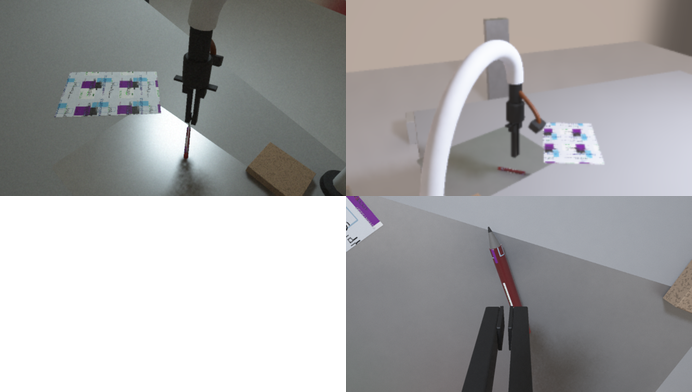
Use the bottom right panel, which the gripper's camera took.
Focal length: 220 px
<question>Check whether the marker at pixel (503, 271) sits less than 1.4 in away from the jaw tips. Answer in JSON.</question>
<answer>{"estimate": false}</answer>
